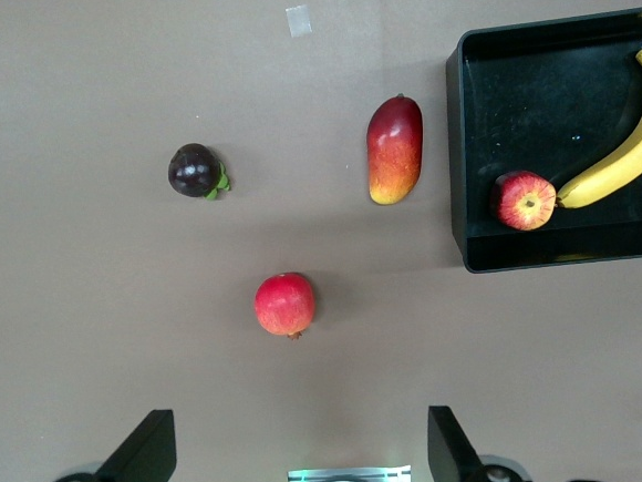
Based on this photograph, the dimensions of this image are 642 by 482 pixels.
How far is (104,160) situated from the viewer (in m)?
0.548

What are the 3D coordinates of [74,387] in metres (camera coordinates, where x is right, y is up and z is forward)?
(-0.374, -0.222, 0.649)

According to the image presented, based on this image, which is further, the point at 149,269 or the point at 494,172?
the point at 149,269

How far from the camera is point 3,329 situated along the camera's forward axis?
2.055ft

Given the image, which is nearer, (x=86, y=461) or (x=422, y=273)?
(x=422, y=273)

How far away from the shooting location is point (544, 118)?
19.85 inches

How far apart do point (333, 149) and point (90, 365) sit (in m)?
0.477

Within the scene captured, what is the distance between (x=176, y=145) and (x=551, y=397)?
2.048 ft

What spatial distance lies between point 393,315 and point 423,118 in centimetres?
26.0

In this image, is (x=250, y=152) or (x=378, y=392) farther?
(x=378, y=392)

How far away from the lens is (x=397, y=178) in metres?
0.482

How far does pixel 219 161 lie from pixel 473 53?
32.4 cm

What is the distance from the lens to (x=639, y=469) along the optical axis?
632mm

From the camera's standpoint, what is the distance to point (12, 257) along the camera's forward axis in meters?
0.593

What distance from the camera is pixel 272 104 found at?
51.7 cm

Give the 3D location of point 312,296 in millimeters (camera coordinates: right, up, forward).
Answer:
(-10, -71, 548)

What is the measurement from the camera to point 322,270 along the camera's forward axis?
573mm

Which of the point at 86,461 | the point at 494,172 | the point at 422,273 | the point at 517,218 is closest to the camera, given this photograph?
the point at 517,218

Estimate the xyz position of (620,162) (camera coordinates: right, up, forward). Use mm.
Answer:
(334, 88, 469)

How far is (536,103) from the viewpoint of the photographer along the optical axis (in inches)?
19.71

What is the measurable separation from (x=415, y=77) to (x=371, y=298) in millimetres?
283

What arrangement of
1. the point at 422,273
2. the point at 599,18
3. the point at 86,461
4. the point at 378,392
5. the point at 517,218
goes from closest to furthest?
the point at 599,18 → the point at 517,218 → the point at 422,273 → the point at 378,392 → the point at 86,461

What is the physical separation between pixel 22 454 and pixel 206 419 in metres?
0.319
